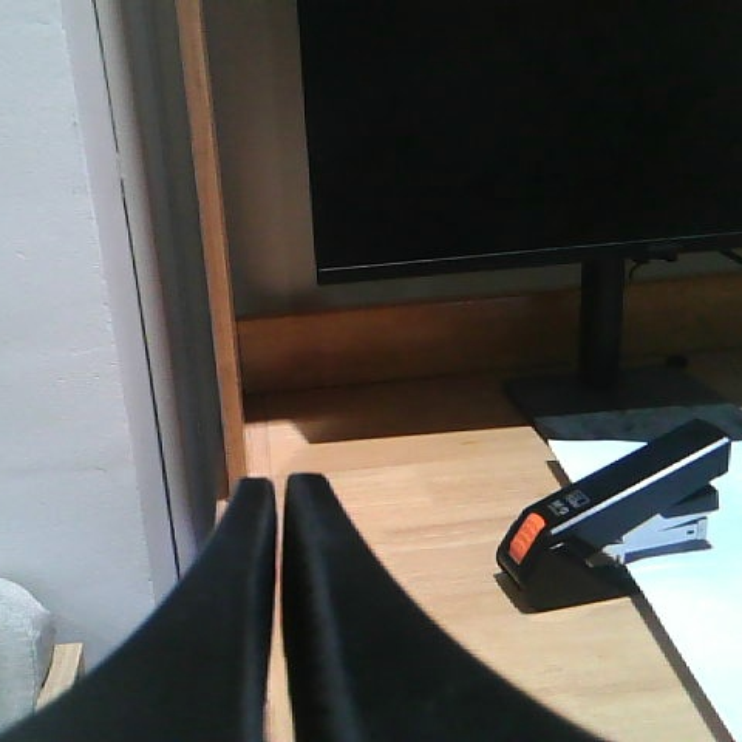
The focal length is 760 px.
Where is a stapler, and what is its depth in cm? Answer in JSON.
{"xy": [566, 552], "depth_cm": 44.4}
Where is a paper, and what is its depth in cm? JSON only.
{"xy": [721, 602], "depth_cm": 43.0}
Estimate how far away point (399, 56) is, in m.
0.54
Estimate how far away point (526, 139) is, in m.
0.56
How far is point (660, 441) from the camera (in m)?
0.46
